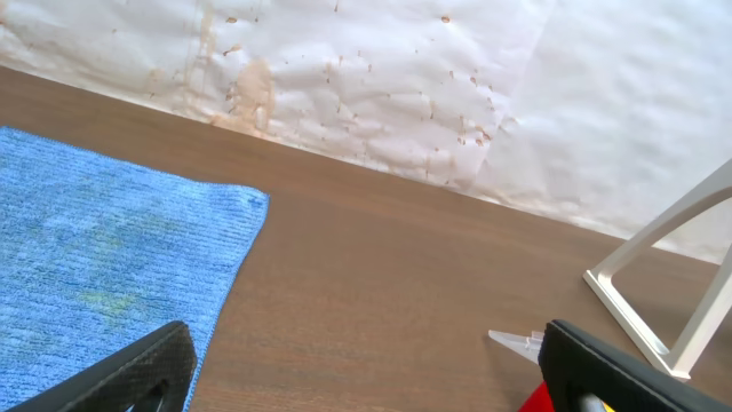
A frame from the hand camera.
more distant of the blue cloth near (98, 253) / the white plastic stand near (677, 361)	the white plastic stand
